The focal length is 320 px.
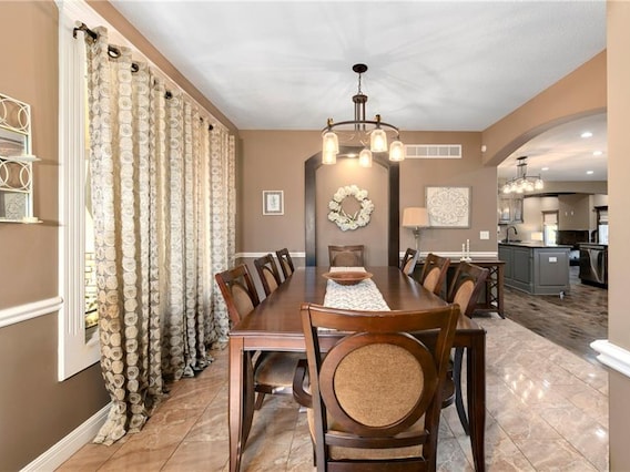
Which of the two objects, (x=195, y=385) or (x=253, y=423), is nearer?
(x=253, y=423)

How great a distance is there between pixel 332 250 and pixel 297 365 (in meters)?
2.55

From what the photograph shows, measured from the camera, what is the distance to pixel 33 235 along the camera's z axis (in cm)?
154

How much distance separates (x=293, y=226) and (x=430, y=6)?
125 inches

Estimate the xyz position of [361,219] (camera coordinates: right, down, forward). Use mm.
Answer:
(675, -234, 4641)

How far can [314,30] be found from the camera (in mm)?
2282

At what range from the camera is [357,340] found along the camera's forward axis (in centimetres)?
103

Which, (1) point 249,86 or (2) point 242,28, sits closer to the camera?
(2) point 242,28

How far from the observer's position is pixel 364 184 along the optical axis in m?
4.72

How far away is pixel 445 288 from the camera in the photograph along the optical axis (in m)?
4.51

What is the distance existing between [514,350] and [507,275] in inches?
168

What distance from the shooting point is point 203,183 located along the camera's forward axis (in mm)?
3345

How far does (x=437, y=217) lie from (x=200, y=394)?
3832 millimetres

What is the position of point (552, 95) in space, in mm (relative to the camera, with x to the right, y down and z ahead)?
(2391, -1409, 3171)

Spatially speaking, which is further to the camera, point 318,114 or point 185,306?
point 318,114

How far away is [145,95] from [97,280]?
1.26 m

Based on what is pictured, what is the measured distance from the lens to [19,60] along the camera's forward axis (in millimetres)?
1464

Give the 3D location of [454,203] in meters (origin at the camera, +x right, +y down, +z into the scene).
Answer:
(2.06, -0.48, 4.69)

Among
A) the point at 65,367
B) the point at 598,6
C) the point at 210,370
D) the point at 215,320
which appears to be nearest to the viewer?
the point at 65,367

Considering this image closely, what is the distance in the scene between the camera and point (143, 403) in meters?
2.08

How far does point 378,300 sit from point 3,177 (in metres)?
1.96

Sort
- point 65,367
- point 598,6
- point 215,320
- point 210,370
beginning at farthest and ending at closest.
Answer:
1. point 215,320
2. point 210,370
3. point 598,6
4. point 65,367

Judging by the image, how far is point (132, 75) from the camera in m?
2.16
